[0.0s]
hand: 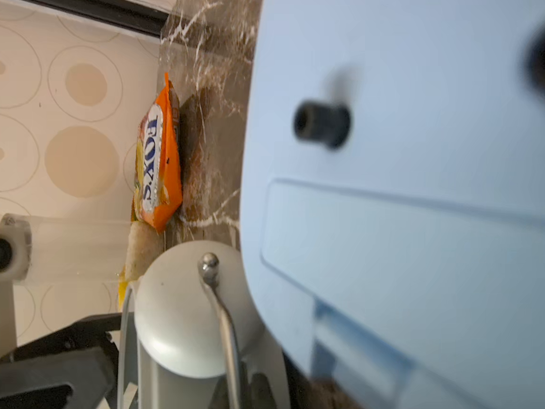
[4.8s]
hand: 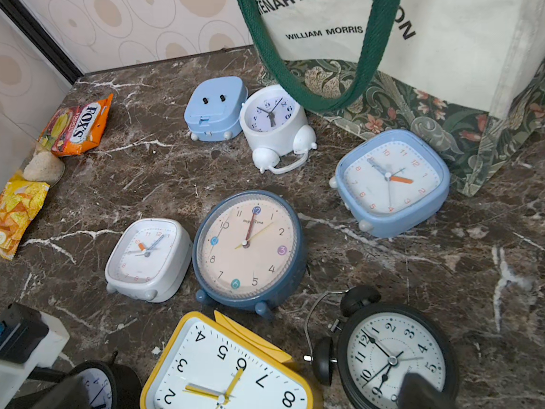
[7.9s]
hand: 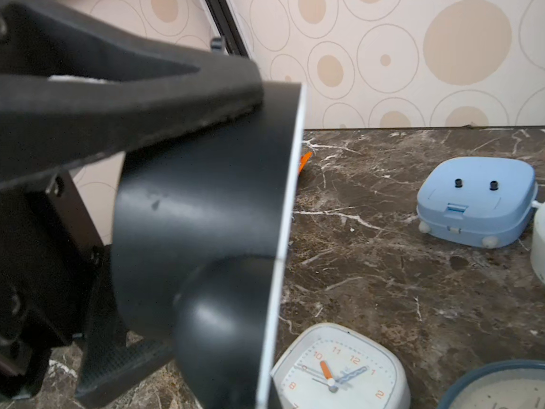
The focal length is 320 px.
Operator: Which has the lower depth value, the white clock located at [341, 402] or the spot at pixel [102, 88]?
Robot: Going with the spot at pixel [102, 88].
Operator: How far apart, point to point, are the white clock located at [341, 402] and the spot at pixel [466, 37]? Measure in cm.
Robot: 46.2cm or so.
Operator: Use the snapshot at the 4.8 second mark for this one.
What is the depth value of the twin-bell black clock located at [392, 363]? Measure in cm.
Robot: 24.4cm.
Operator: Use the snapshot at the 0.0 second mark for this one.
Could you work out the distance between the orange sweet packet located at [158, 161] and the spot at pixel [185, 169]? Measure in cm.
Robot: Around 3.0cm.
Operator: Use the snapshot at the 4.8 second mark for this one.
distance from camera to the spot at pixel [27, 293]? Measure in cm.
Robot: Roughly 44.3cm from the viewpoint.
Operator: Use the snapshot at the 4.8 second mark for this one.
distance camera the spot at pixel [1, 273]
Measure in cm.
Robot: Its depth is about 48.1cm.
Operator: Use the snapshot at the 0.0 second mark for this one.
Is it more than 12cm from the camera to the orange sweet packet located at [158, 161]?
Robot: Yes.
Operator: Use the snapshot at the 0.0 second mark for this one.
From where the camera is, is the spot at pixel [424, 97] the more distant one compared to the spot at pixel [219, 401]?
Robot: No.
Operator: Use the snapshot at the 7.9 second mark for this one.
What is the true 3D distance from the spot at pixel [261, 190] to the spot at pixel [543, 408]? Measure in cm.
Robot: Around 23.5cm.
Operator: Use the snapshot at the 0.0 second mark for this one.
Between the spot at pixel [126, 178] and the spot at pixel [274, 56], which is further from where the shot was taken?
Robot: The spot at pixel [126, 178] lies farther out.
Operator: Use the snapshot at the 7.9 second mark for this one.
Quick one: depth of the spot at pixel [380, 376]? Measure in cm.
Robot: It's roughly 24.0cm from the lens.
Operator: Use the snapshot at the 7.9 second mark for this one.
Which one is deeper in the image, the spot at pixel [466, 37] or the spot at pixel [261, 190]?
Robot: That's the spot at pixel [466, 37].
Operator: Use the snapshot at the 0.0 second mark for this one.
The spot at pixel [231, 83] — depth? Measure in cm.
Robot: 19.4cm, roughly.
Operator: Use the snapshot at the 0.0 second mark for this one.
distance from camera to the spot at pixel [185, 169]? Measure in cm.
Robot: Close to 28.2cm.
